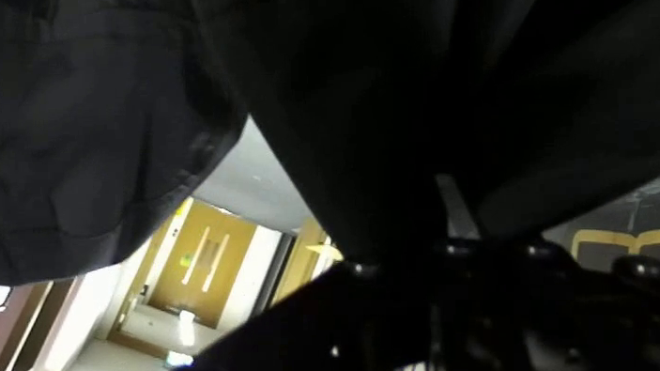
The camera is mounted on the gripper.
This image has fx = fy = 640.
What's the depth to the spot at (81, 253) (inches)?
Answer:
13.8 in
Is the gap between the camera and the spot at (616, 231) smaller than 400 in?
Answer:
yes
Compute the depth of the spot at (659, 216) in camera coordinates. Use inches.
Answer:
153.7 in
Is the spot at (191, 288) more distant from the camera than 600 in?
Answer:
no
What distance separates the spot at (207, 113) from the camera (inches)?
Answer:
13.1 in
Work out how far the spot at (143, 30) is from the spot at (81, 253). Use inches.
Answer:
4.9 in
